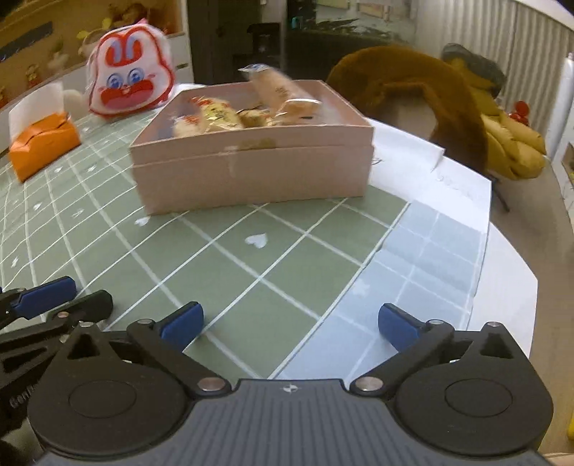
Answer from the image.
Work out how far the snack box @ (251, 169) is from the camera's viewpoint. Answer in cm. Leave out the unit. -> 20
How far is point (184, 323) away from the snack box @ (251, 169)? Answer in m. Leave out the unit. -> 0.13
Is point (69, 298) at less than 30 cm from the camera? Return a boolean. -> true
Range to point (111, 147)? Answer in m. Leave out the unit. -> 0.35
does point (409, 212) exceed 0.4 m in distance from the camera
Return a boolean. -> false
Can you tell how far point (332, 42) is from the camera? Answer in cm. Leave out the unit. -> 162
